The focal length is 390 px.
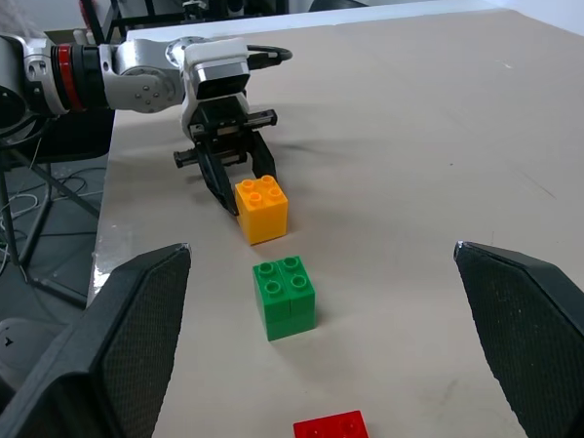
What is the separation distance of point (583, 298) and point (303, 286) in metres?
0.154

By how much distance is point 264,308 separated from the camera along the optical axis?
21.1 centimetres

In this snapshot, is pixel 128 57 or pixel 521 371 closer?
pixel 521 371

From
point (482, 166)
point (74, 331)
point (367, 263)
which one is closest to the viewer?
point (74, 331)

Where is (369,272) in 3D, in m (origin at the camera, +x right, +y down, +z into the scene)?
(0.054, 0.038, 0.272)

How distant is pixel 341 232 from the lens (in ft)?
0.995

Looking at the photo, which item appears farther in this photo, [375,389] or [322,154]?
[322,154]

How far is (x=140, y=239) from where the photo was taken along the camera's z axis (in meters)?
0.304

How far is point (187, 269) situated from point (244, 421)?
0.443 ft

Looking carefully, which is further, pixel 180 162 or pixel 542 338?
pixel 180 162

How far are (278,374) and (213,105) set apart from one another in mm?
213

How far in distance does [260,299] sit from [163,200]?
0.549 ft

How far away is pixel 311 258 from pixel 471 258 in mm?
194

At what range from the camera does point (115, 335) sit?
0.198 feet

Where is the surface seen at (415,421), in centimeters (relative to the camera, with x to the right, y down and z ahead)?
(6.2, 10.2, 19.4)

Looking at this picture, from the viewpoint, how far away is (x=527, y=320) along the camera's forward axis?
7.3 cm

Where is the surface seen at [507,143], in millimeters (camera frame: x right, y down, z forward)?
(227, -79, 405)

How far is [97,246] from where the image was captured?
0.992 feet

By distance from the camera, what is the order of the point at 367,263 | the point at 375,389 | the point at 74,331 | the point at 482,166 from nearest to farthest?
the point at 74,331 → the point at 375,389 → the point at 367,263 → the point at 482,166

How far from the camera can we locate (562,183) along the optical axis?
1.156 feet

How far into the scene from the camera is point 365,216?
0.317m

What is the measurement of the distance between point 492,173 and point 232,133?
0.805 ft

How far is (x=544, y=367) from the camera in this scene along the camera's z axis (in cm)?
6.8
